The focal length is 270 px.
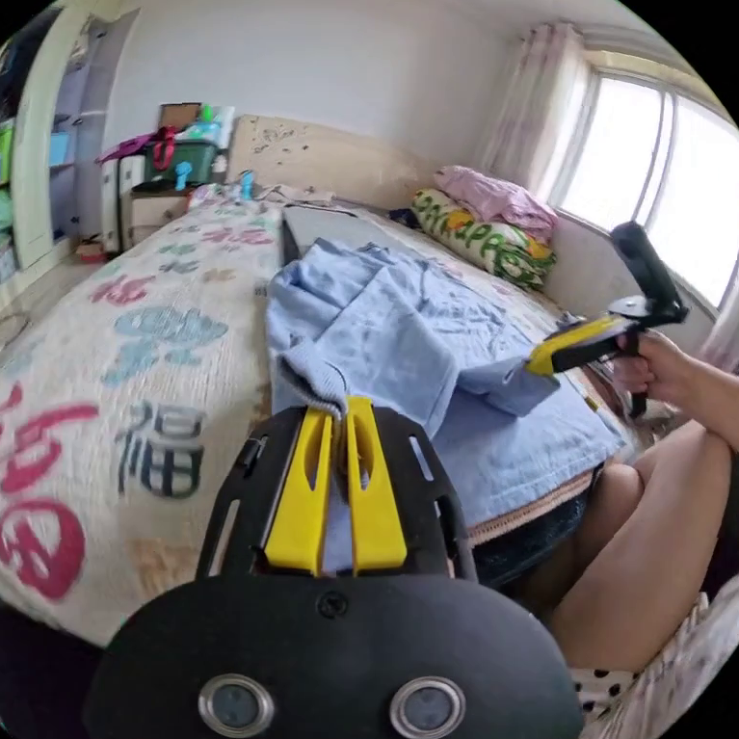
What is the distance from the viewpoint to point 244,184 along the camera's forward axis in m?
1.381

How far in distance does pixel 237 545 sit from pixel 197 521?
152 mm

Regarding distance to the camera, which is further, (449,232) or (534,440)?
(449,232)

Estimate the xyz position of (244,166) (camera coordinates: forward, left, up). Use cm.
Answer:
(162.0, 90.9, 159.5)

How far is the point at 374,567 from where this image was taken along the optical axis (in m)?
0.056

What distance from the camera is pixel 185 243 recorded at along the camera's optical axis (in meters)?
0.585

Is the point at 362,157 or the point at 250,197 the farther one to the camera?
the point at 362,157

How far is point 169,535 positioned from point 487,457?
306 mm

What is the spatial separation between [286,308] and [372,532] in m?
0.375

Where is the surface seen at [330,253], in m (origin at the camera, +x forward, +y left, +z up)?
(0.657, 0.093, 0.296)

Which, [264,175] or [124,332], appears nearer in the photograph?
[124,332]

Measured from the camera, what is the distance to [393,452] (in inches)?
3.52

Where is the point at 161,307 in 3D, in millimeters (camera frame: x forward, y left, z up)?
(335, 316, 102)

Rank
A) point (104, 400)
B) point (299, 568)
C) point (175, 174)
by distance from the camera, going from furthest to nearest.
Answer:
1. point (175, 174)
2. point (104, 400)
3. point (299, 568)

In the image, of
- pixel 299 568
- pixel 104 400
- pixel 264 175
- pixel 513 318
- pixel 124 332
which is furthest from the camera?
pixel 264 175

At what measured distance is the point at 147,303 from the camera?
331mm

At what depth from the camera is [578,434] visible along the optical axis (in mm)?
369

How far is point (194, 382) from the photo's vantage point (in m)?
0.249

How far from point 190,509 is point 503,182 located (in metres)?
2.070

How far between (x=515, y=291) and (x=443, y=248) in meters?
0.541

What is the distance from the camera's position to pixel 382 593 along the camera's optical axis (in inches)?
1.74

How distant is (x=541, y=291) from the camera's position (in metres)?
1.638

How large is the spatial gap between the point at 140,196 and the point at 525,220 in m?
2.417
